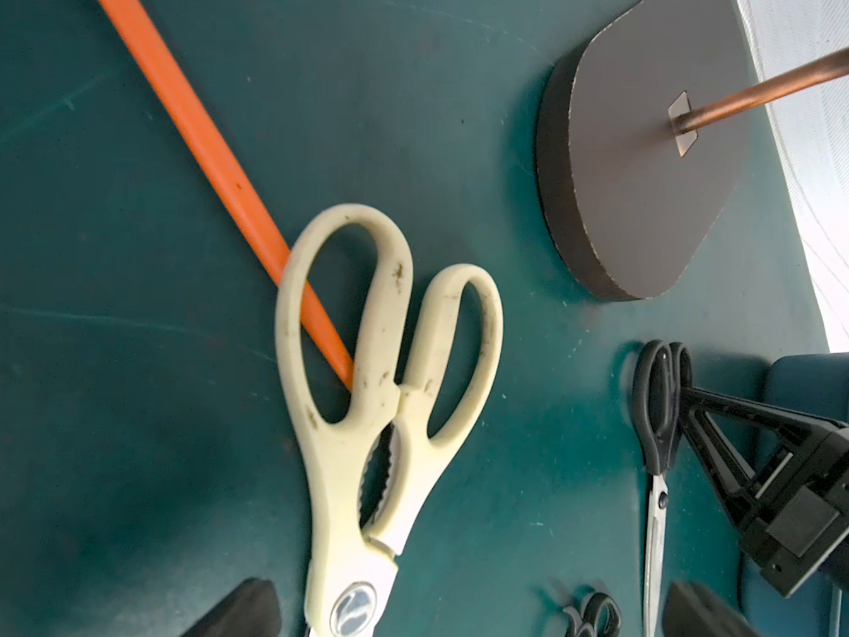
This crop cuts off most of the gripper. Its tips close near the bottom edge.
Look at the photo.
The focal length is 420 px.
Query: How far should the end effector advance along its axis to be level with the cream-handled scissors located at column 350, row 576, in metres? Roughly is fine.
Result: 0.02 metres
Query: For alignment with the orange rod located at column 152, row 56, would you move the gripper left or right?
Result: Left
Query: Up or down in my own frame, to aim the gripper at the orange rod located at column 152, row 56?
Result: Up
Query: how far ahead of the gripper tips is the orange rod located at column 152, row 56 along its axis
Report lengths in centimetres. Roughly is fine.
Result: 5 centimetres
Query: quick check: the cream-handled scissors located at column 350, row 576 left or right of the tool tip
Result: Left
